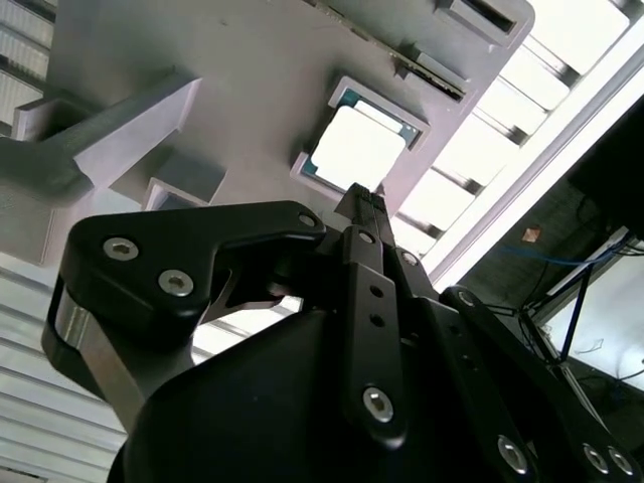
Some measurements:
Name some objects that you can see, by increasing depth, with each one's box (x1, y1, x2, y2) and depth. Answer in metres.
- white square block: [529, 0, 629, 74]; 0.210 m
- white square block: [500, 48, 570, 111]; 0.220 m
- white square block: [311, 106, 406, 191]; 0.223 m
- white square block: [477, 79, 546, 135]; 0.230 m
- white square block: [434, 115, 519, 186]; 0.245 m
- white square block: [400, 170, 474, 230]; 0.263 m
- white square block: [390, 217, 436, 258]; 0.280 m
- white square block: [220, 309, 284, 334]; 0.326 m
- white square block: [193, 324, 244, 355]; 0.335 m

